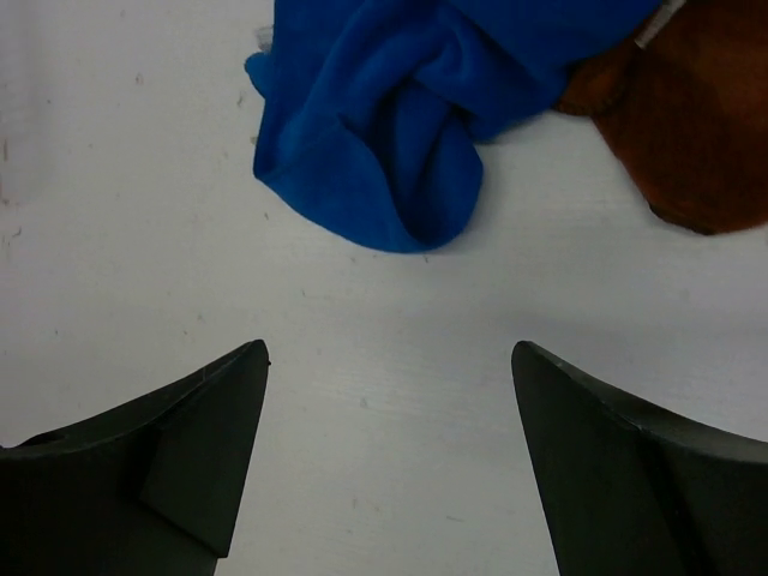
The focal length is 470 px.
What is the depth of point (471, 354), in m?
0.251
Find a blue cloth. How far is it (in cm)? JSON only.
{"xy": [382, 90], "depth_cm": 20.7}
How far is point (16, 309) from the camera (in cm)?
40.0
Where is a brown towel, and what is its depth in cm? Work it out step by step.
Position in the image: (678, 107)
Endpoints: (661, 29), (661, 217)
Size in the image = 217 - 29 = 188 px
True size ~ 7.5 cm
Distance from the camera = focal length * true size / size in the image = 470 * 7.5 / 188 = 18.8 cm
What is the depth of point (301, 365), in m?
0.293
